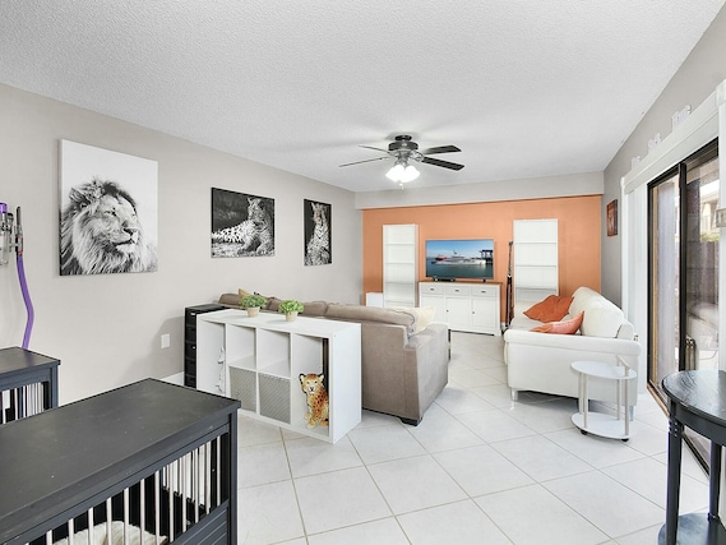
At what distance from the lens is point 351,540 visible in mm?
1786

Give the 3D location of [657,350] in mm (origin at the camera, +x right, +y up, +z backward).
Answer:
(2663, -704, -3474)

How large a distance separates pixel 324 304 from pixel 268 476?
4.59 ft

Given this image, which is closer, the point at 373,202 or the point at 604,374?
the point at 604,374

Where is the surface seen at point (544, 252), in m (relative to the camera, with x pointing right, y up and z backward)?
(2.84, 0.32, -6.01)

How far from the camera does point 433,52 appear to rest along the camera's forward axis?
7.25 ft

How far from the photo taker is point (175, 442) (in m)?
1.04

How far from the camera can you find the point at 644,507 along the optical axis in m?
1.99

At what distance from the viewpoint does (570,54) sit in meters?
2.24

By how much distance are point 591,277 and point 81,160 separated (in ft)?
20.8

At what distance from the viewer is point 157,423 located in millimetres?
1102

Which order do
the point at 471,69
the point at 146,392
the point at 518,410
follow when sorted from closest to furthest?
the point at 146,392, the point at 471,69, the point at 518,410

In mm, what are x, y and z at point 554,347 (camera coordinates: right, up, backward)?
(1602, -631, -3214)

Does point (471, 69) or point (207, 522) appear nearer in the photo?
point (207, 522)

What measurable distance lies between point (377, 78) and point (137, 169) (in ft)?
7.53

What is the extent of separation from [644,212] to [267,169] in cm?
420

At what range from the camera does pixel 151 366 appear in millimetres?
3548

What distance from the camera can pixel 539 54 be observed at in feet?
7.32

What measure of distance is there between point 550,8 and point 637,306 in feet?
10.00

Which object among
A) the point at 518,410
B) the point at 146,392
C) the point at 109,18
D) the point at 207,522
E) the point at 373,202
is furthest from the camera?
the point at 373,202

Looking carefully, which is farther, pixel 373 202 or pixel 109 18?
pixel 373 202

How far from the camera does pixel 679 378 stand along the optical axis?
1.68m

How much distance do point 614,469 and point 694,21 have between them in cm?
250
